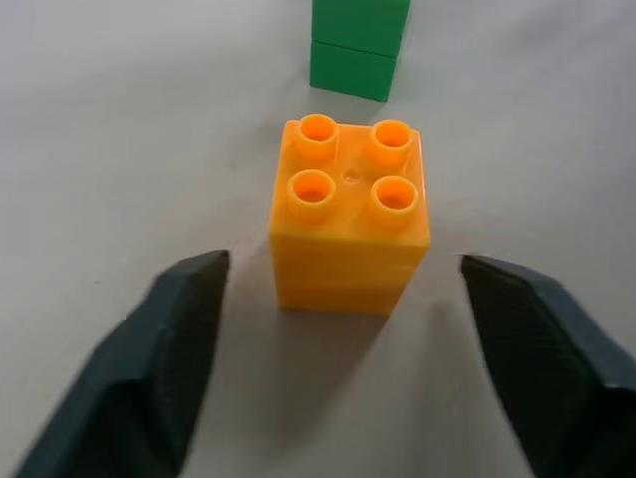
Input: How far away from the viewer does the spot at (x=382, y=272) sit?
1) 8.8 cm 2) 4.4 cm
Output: 1) 8.8 cm
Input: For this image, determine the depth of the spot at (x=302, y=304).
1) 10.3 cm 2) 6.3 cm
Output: 1) 10.3 cm
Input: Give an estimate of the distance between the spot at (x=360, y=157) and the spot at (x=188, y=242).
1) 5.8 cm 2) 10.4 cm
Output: 1) 5.8 cm
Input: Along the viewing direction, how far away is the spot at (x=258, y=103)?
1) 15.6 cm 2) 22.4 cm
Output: 1) 15.6 cm
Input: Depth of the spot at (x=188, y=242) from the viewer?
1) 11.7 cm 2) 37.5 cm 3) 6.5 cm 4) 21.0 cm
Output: 1) 11.7 cm
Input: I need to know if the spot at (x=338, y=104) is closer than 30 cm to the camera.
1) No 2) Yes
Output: 2) Yes
